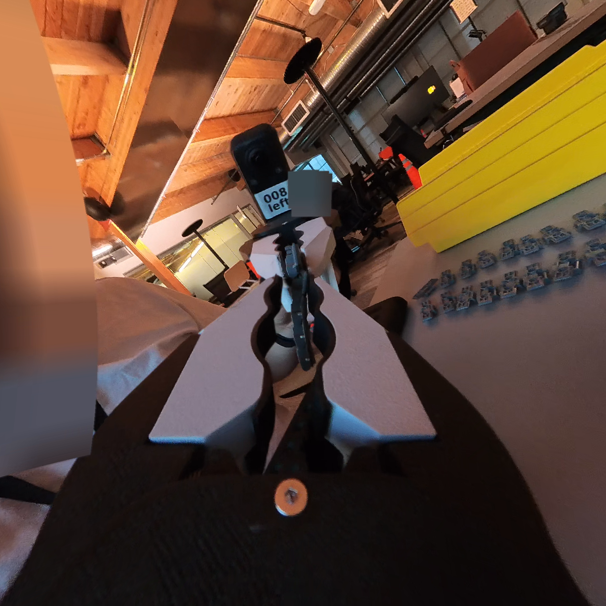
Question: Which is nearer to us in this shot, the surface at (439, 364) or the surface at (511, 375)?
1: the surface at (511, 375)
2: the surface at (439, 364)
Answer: 1

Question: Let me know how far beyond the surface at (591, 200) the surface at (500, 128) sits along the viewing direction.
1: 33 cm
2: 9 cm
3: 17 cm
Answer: 3

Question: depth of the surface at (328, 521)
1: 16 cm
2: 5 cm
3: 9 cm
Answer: 2

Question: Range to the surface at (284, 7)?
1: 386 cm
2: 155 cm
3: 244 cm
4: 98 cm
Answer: 1

